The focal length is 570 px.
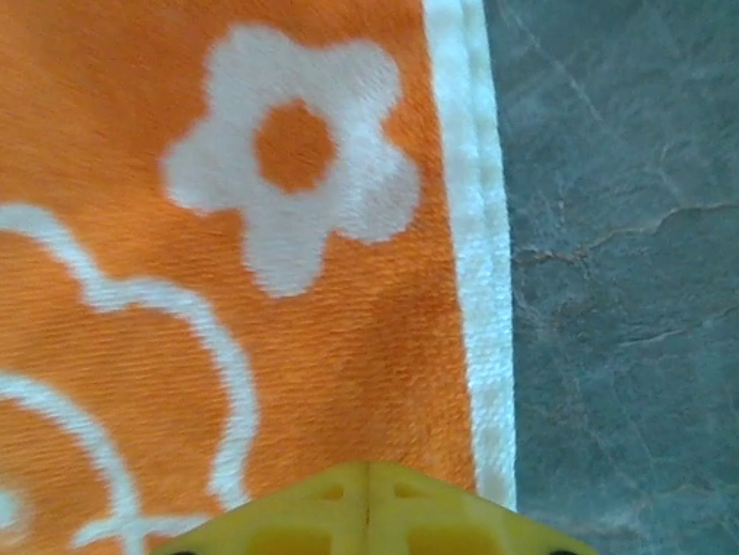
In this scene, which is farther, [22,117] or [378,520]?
[22,117]

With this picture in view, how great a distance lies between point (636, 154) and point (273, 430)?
3.44 inches

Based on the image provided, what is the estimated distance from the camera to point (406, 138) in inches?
4.20

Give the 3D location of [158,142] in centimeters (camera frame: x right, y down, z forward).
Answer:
(-4.4, -2.8, 11.8)

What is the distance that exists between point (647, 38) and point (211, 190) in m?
0.09

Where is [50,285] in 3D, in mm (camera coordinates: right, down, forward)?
(-69, 2, 123)

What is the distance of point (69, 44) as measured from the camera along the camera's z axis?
12.0 centimetres

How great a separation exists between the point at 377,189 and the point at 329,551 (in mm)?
65

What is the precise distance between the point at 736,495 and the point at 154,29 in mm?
144

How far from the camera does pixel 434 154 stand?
0.345 feet

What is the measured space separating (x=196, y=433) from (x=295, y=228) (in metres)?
0.05

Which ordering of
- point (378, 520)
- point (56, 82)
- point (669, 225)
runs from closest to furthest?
point (378, 520), point (669, 225), point (56, 82)

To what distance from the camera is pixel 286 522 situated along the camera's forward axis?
0.234ft

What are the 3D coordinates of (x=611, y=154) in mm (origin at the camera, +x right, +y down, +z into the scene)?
(43, -22, 101)

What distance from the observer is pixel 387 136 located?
10.8 cm

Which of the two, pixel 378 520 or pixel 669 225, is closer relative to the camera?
pixel 378 520

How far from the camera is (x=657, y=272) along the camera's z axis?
102mm

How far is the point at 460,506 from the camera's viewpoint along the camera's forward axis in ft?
0.24

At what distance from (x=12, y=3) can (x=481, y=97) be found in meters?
0.10

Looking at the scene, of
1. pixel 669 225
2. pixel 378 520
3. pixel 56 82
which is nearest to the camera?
pixel 378 520

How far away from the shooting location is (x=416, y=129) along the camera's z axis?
106 millimetres

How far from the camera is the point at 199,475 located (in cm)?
12.1

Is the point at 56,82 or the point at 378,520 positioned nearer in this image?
the point at 378,520
